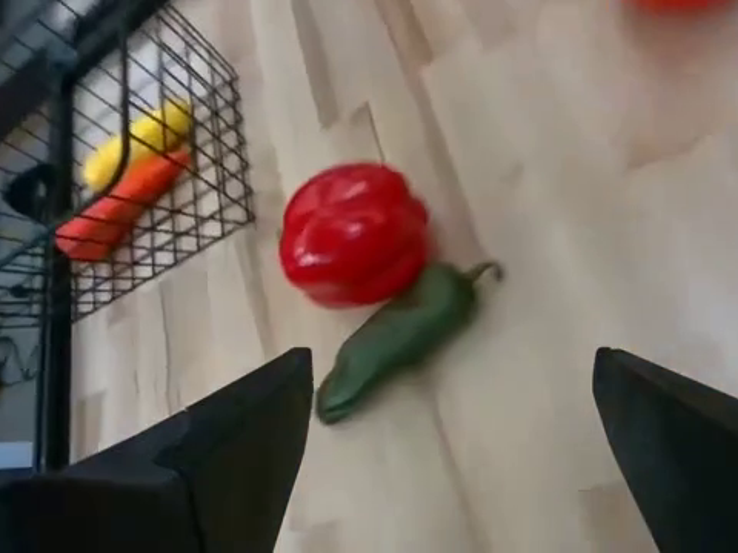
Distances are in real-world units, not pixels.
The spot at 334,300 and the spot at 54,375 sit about 13.3 inches from each other.
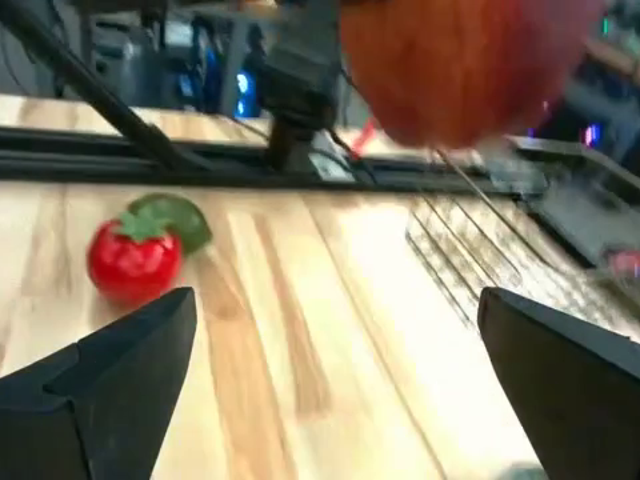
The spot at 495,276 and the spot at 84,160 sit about 18.6 inches from each other.
